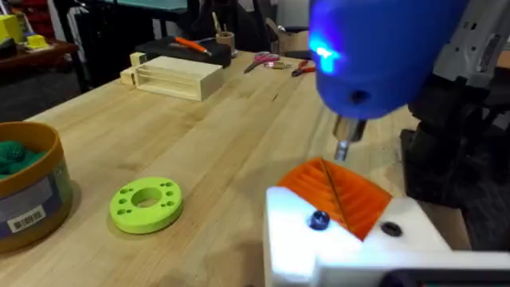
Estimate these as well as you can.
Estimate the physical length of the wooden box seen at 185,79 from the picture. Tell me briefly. Probably 21.2 centimetres.
